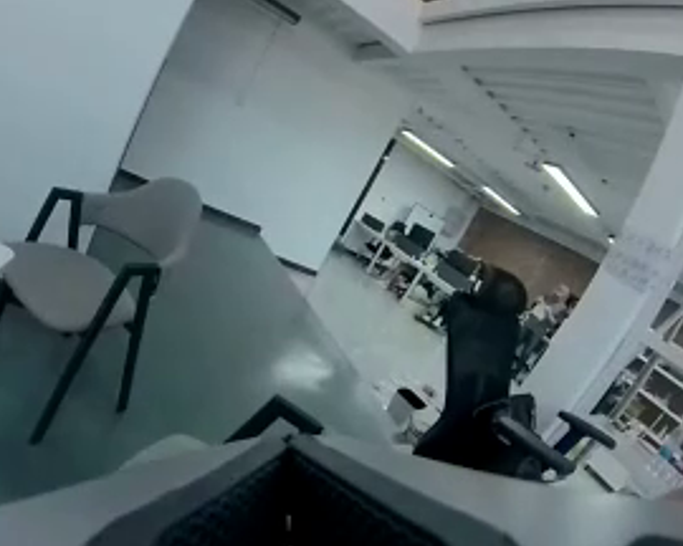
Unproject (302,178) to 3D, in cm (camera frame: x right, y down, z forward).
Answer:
(-40.7, -102.0, 399.7)

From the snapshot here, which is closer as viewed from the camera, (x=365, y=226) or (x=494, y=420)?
(x=494, y=420)

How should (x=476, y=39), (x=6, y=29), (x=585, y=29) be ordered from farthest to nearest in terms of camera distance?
(x=476, y=39), (x=585, y=29), (x=6, y=29)

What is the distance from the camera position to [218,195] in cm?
370.8

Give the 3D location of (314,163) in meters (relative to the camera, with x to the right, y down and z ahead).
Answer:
(-0.267, -1.181, 3.981)

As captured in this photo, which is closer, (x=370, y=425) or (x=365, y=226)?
(x=370, y=425)

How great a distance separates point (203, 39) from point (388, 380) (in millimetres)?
3405

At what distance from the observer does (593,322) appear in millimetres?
1457

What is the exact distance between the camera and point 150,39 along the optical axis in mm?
1060

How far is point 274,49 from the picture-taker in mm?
3291

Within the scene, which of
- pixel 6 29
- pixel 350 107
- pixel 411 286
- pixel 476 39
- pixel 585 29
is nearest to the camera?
pixel 6 29

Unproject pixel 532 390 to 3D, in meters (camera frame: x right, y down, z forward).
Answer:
(0.835, 0.512, 1.598)

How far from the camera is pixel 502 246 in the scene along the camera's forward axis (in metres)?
5.08

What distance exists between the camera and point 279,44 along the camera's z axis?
3.29m

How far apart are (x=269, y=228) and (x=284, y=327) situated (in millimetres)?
1844

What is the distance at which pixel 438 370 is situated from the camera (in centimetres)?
373.7

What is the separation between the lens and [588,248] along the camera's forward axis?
4370mm

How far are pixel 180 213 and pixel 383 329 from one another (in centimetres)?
311.1

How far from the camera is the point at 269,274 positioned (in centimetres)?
322.9

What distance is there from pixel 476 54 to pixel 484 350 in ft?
7.03

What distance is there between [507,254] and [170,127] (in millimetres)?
4420

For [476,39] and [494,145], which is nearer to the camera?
[476,39]

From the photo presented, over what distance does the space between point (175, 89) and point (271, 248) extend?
194.1 centimetres
